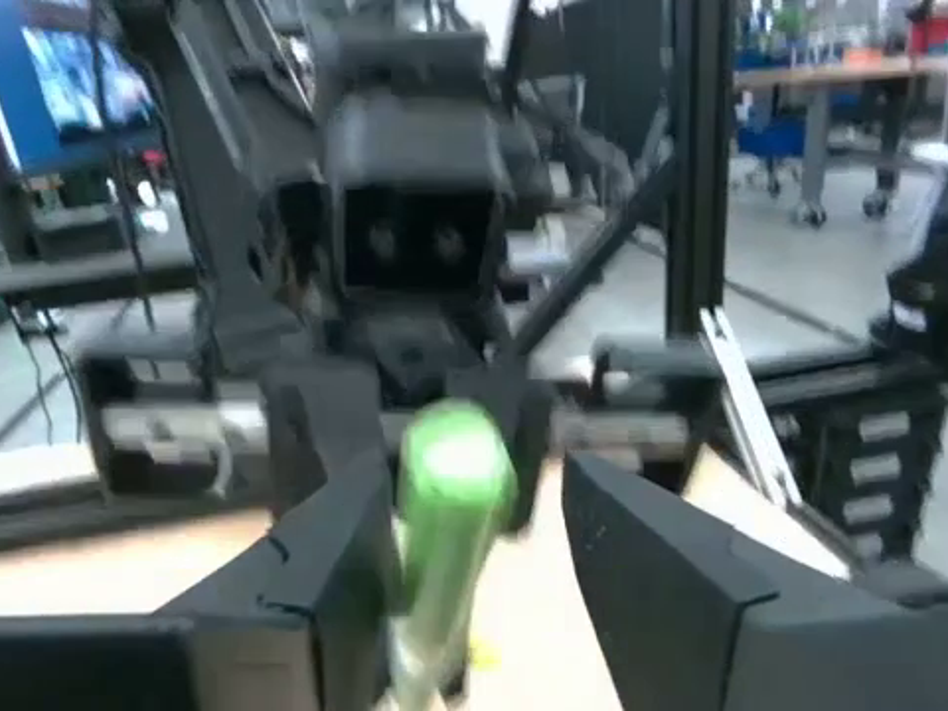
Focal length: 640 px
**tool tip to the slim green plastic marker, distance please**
3.0 centimetres.

